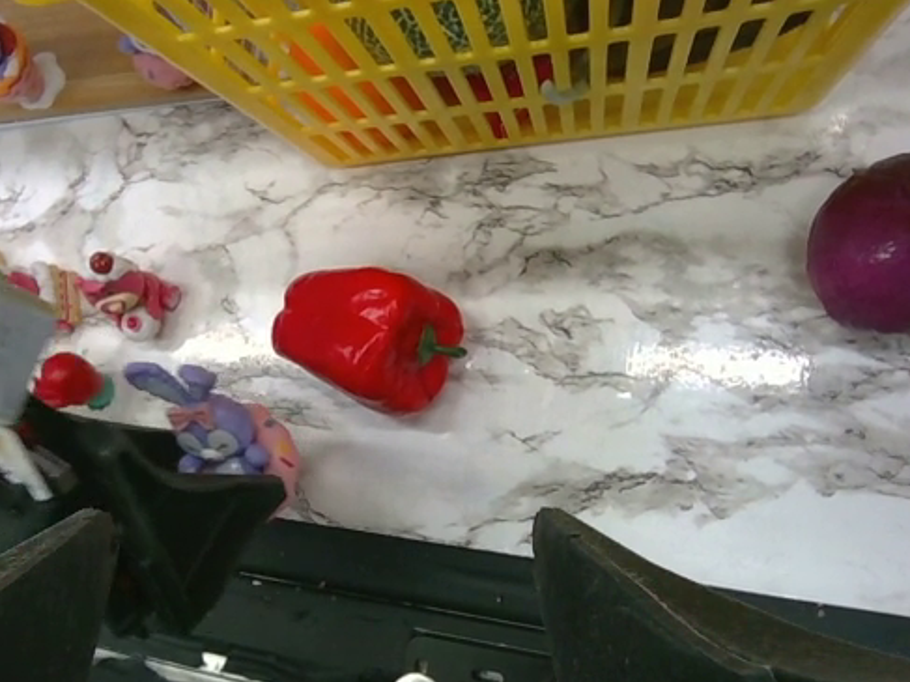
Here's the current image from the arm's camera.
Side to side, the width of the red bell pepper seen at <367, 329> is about 62 millimeters.
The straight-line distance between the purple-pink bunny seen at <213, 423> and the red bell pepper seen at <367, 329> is 84 millimeters.
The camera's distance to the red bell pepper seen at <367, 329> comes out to 347 millimeters.
